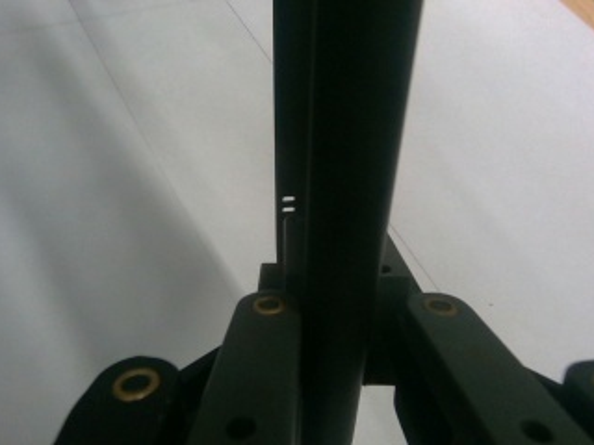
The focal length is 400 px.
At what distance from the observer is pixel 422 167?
0.239 meters

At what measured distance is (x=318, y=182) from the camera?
60 millimetres

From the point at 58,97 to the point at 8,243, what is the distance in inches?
3.29

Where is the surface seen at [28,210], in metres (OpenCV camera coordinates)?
(-0.120, -0.005, 0.177)

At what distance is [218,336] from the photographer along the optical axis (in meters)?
0.171

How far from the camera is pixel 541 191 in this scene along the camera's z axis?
9.88 inches

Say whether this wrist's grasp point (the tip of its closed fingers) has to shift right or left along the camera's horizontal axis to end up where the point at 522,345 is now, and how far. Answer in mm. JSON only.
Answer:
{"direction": "right", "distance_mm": 104}

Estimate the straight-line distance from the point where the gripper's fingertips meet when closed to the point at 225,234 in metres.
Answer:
0.090

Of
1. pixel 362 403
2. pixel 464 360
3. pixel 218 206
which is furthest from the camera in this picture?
pixel 218 206

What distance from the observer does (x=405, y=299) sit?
0.080 metres

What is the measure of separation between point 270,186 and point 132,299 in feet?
0.282

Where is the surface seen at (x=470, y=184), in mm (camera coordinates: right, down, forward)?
(103, -23, 241)

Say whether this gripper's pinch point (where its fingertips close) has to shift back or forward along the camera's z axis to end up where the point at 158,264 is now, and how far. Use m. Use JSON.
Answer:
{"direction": "forward", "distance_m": 0.067}

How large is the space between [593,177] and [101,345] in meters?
0.306

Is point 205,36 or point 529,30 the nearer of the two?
point 205,36

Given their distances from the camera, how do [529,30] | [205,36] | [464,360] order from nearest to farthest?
1. [464,360]
2. [205,36]
3. [529,30]

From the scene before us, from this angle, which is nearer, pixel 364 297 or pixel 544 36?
pixel 364 297

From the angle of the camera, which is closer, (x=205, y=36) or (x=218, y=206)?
(x=218, y=206)

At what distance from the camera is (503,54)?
0.312m

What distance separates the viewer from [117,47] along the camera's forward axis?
0.231 m

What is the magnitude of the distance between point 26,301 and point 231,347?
13.9cm

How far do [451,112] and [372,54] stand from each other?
0.792 feet

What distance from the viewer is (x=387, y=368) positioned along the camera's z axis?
81 millimetres

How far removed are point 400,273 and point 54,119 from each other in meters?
0.194

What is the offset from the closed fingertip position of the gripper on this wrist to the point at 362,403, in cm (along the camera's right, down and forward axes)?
(2.0, 6.8, 5.8)

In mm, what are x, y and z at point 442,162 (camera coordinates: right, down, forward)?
(88, -36, 245)

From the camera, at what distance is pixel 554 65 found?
319 millimetres
